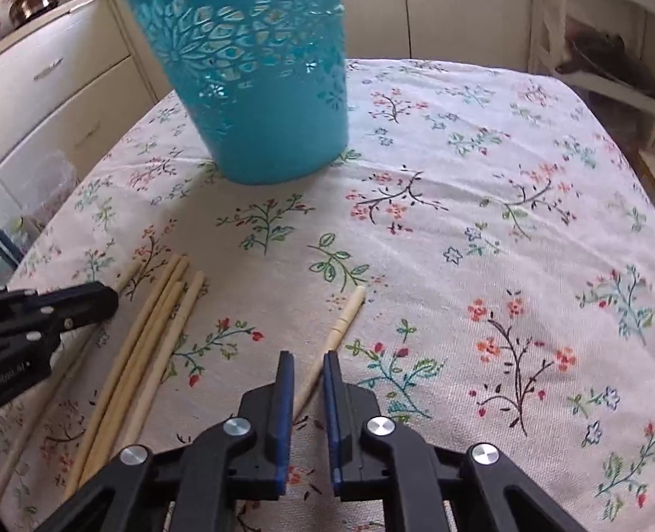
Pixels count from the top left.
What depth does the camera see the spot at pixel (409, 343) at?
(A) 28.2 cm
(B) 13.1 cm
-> B
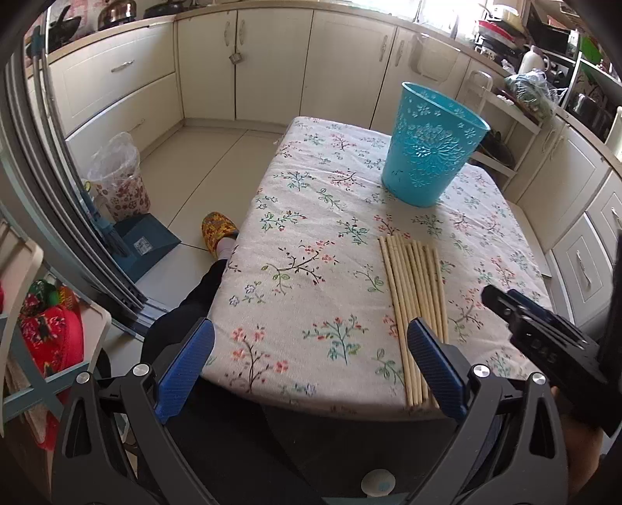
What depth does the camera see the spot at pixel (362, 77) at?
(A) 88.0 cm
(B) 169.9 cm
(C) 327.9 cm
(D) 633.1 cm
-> A
